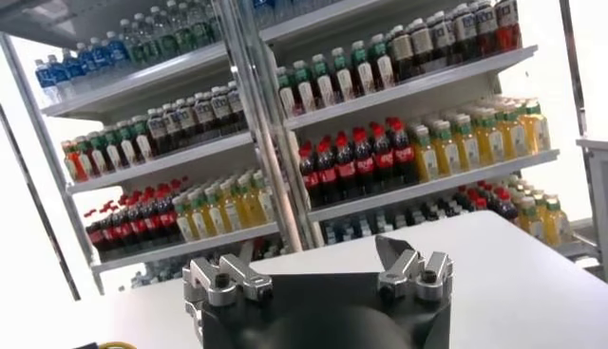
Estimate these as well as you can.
<question>Report the point-to-point distance between point (142, 45) and point (448, 57). Use centimetres.</question>
<answer>116.6 cm</answer>
<question>Report the point-to-point distance between point (493, 20) and point (470, 206). Use centimetres.</question>
<answer>63.9 cm</answer>
<question>Report the point-to-point distance between point (183, 191) and point (52, 214). Use centimetres.</question>
<answer>137.5 cm</answer>
